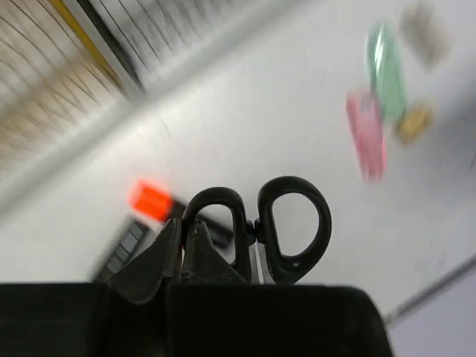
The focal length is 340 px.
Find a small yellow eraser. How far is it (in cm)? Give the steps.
Position in the image: (416, 121)
Edge pixels: (398, 137), (428, 107)
Size in pixels = sqrt((428 - 398)^2 + (137 - 107)^2) = 42 px
Physical size ≈ 4.2 cm
Distance from the camera = focal length * physical size / size in pixels = 340 * 4.2 / 42 = 34.0 cm
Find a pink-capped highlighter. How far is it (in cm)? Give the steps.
Position in the image: (363, 106)
Edge pixels: (360, 93), (376, 180)
Size in pixels = sqrt((376 - 360)^2 + (180 - 93)^2) = 88 px
Physical size ≈ 8.7 cm
Distance from the camera = focal length * physical size / size in pixels = 340 * 8.7 / 88 = 33.6 cm
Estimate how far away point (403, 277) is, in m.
0.345
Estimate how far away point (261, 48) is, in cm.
31.3
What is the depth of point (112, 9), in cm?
30.3
